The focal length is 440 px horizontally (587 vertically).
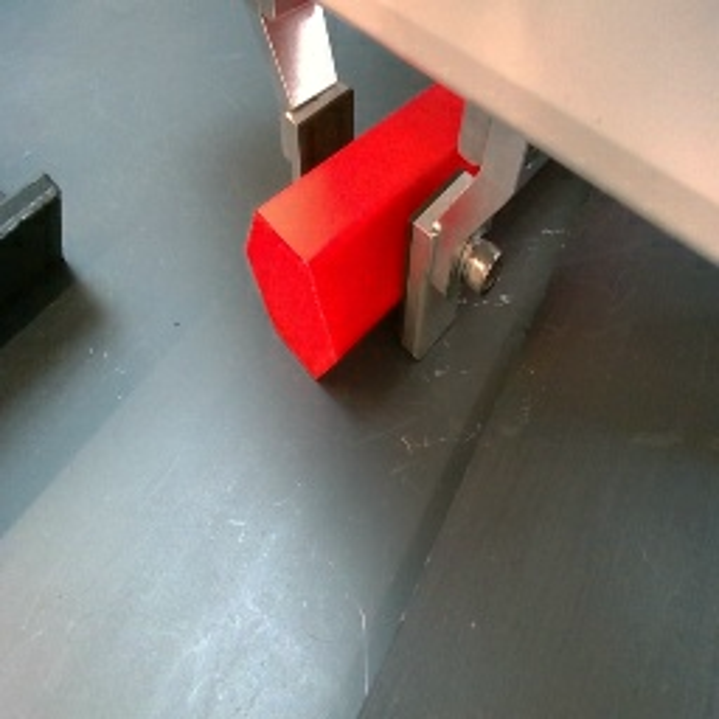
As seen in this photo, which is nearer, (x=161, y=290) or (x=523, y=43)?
(x=523, y=43)

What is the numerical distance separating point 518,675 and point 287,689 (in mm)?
51

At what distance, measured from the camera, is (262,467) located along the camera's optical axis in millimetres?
121

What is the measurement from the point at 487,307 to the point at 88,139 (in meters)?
0.174

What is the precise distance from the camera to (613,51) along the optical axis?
0.196ft

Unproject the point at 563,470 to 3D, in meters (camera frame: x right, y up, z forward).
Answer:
(0.044, -0.017, 0.090)

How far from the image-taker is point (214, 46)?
224mm

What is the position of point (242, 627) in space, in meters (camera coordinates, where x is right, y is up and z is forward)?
(-0.026, -0.047, 0.102)

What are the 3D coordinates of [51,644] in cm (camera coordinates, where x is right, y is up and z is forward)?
(-6.9, -4.9, 10.0)

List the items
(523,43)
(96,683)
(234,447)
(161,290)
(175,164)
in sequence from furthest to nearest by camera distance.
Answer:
1. (175,164)
2. (161,290)
3. (234,447)
4. (96,683)
5. (523,43)

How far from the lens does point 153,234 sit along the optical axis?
0.161 metres

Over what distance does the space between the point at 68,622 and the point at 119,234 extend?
0.335ft

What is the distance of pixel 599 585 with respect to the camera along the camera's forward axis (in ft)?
0.236

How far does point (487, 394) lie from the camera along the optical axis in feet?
0.434

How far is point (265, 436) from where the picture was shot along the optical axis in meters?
0.125

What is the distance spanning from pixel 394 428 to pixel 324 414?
0.068ft

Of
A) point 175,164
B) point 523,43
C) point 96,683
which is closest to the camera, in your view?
point 523,43

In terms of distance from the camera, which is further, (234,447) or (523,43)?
(234,447)

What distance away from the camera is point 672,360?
0.295 feet

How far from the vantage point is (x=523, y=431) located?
4.09 inches

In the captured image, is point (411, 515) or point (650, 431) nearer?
point (650, 431)

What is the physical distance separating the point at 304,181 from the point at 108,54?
0.168 metres

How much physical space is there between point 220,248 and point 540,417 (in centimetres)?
11.5
